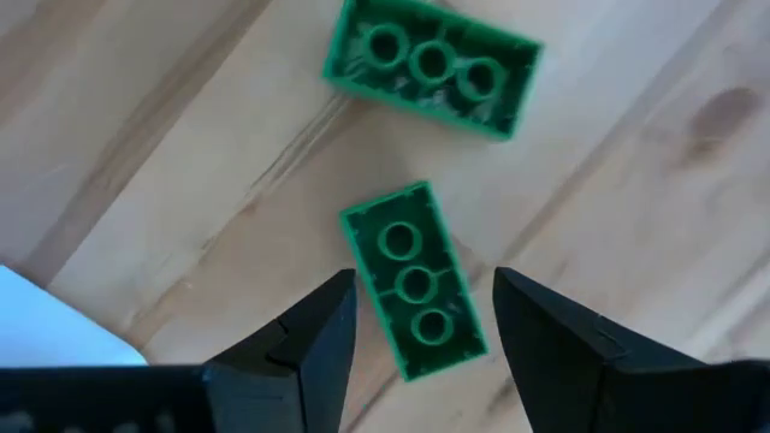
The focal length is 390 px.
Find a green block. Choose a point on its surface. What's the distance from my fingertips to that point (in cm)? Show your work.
Where the fingertips would meet: at (430, 283), depth ≈ 10.9 cm
Green block: at (410, 271), depth ≈ 13.0 cm
Forward = object depth - fingertip depth = 13.0 - 10.9 = 2.1 cm
Right of the fingertips ≈ -0.5 cm
Down from the fingertips ≈ -0.1 cm
Total distance = √(forward² + right² + down²) = √(2.1² + (-0.5)² + (-0.1)²) = 2.2 cm
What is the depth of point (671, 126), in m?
0.148
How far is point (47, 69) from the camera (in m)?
0.139
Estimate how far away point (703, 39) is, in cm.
14.4
